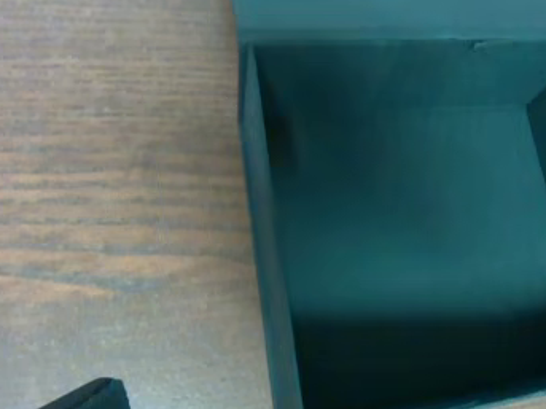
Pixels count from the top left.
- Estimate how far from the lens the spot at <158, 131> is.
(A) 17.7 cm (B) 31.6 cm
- (B)
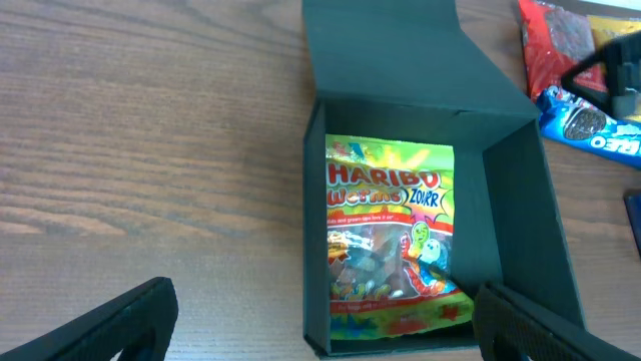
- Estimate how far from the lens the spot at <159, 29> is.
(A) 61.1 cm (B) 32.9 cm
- (B)
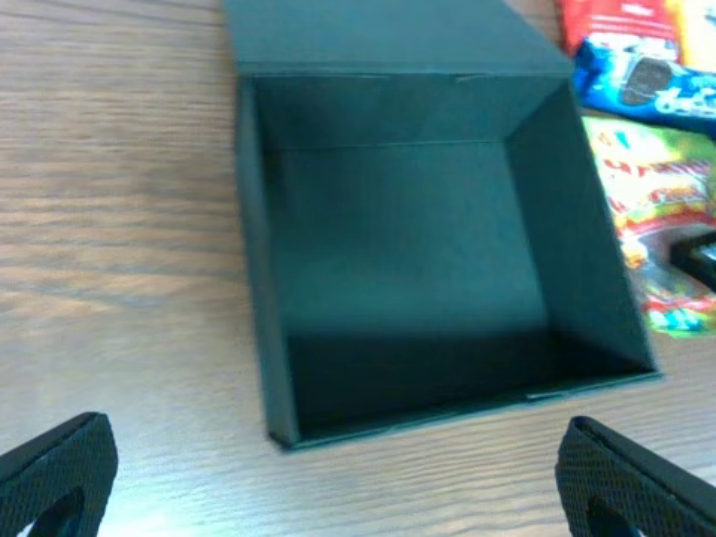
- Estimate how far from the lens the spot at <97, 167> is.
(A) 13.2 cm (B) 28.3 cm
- (B)
